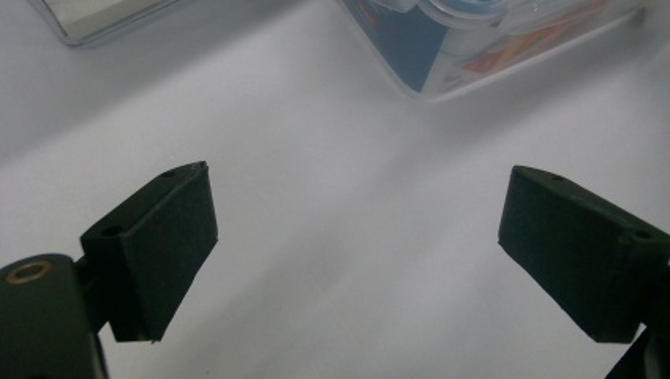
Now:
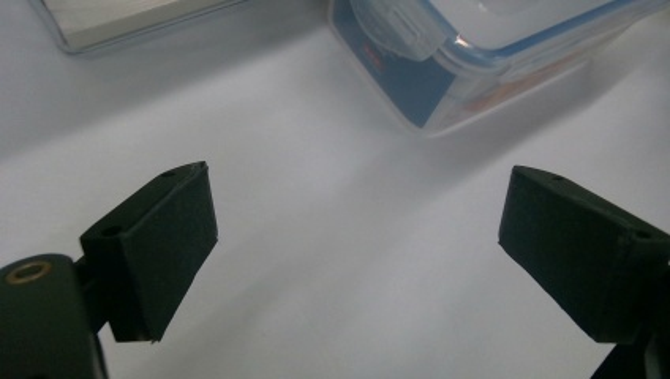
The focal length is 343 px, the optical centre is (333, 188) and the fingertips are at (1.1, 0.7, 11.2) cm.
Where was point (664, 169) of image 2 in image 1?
out of view
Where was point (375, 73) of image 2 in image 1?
[371, 33]
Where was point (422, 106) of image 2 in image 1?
[417, 67]
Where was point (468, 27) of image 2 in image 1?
out of view
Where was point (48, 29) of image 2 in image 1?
[47, 23]
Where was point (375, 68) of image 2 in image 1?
[370, 28]
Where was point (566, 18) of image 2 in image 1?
out of view
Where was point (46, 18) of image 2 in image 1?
[44, 11]
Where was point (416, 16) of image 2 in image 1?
out of view
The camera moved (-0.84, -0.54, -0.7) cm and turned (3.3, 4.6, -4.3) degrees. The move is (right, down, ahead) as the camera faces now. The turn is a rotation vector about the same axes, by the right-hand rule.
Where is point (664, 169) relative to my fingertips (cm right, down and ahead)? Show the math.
In image 1: out of view, so can't triangulate
Depth by eye ≈ 21.9 cm
Right of the camera ≈ 21.3 cm
Down from the camera ≈ -1.2 cm
Offset = (right, down, depth) − fingertips = (21.3, -1.2, 21.9) − (1.1, 0.7, 11.2) = (20.2, -1.9, 10.7) cm
Between the fingers? no
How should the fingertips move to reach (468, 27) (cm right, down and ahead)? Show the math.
In image 1: out of view, so can't triangulate
Depth by eye ≈ 14.1 cm
Right of the camera = (x − centre x) × depth / focal length = (468 − 333) × 14.1 / 343 = 5.5 cm
Down from the camera = (y − centre y) × depth / focal length = (27 − 188) × 14.1 / 343 = -6.6 cm
Offset = (right, down, depth) − fingertips = (5.5, -6.6, 14.1) − (1.1, 0.7, 11.2) = (4.4, -7.3, 2.9) cm
Between the fingers? no
